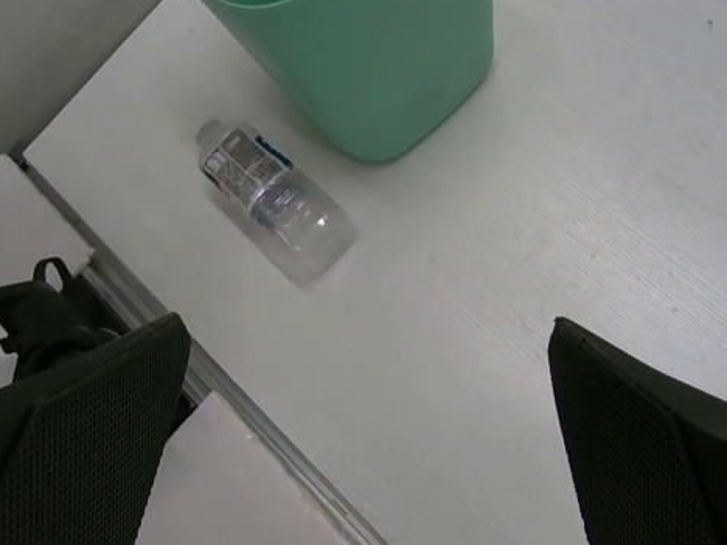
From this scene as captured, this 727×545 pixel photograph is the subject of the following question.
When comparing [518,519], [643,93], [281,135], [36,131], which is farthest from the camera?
[36,131]

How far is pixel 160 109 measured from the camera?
0.664m

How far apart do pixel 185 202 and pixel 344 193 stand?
0.169 m

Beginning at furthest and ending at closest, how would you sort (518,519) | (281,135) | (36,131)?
1. (36,131)
2. (281,135)
3. (518,519)

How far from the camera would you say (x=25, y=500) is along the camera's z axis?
0.089 meters

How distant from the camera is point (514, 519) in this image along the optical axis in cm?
47.3

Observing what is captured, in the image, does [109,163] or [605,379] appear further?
[109,163]

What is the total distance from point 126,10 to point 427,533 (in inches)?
26.69

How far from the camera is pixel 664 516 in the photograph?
8.5 cm

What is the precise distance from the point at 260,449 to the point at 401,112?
31.5cm

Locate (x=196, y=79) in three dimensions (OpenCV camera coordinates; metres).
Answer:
(-0.180, -0.208, 0.661)

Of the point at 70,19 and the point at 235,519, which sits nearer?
the point at 235,519

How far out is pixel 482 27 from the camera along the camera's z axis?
48.6 centimetres

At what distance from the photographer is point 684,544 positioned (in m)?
0.079

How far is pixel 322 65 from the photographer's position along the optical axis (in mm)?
403

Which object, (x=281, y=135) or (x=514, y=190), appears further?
(x=281, y=135)

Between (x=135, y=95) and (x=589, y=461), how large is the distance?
67.6cm

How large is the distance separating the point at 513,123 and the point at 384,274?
182mm

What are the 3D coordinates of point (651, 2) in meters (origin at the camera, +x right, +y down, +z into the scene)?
(0.265, -0.249, 0.539)

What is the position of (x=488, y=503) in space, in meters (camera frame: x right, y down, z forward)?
(0.100, 0.184, 0.481)

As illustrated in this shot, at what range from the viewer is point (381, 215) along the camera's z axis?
0.565 meters

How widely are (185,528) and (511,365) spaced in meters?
0.318

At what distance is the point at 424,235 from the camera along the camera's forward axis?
54.9 cm
